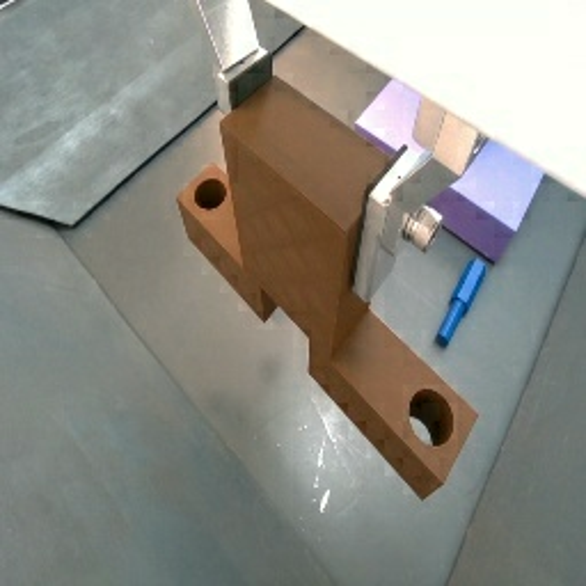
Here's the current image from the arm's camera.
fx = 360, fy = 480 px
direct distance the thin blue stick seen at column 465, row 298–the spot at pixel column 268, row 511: 0.286 metres
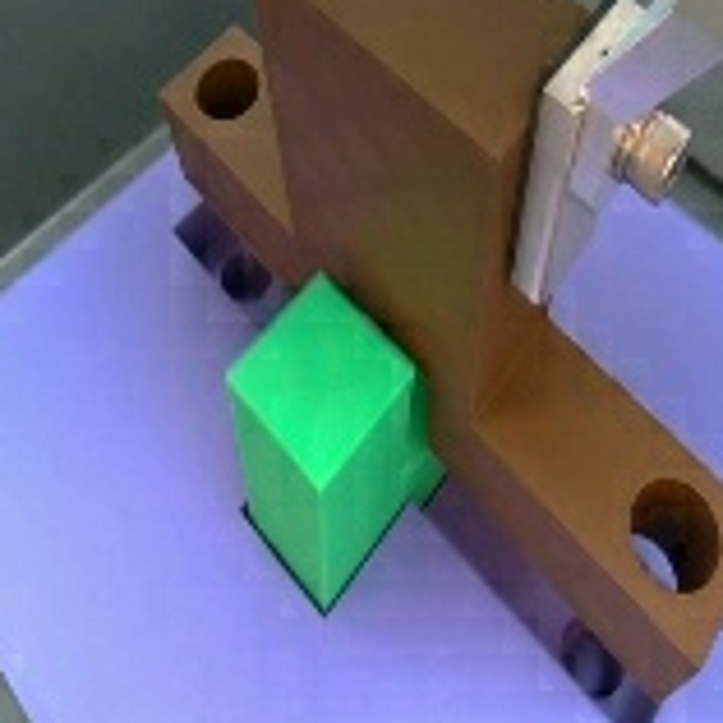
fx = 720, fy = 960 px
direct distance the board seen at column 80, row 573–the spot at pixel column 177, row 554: 0.025 metres
